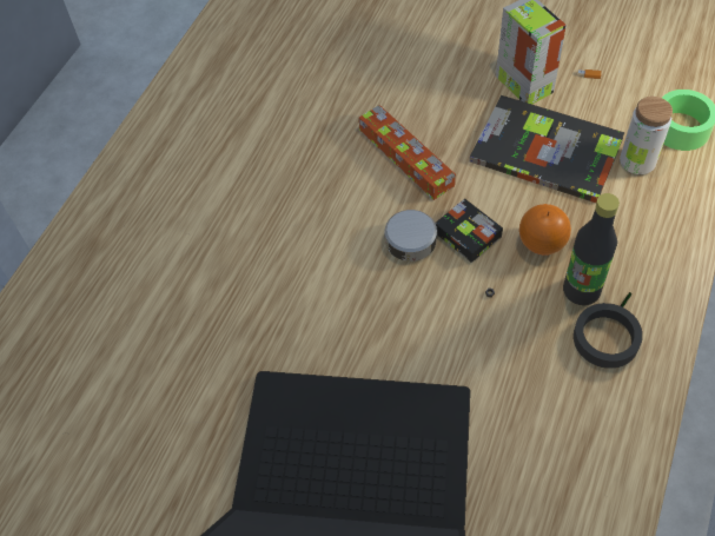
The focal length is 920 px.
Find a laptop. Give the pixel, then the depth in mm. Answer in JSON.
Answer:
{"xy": [351, 474], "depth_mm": 1305}

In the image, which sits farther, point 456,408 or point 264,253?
point 264,253

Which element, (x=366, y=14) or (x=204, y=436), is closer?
(x=204, y=436)

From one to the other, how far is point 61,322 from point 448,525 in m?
0.685

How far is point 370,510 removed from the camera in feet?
4.180

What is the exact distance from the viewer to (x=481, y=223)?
1.509 m

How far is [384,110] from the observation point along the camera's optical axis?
5.389 feet

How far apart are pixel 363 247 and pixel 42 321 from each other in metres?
0.527

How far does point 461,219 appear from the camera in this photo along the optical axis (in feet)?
4.969

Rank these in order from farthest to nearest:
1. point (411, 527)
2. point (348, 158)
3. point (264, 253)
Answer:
point (348, 158) > point (264, 253) > point (411, 527)

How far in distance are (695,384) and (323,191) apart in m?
1.207

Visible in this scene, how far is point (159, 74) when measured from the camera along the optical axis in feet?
5.791

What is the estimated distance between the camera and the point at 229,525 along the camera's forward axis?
1.179 metres

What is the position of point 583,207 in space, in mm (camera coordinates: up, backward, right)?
(101, -1551, 381)

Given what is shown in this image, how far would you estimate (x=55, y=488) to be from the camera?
4.349ft

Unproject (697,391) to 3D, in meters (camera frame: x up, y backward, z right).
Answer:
(-0.305, -2.273, 0.839)

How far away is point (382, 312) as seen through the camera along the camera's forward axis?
145.8cm

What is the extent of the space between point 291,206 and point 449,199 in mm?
270

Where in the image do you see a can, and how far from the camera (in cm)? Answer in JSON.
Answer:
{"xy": [410, 235], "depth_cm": 149.4}

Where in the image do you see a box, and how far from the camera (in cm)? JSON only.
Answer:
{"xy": [529, 50], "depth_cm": 157.8}
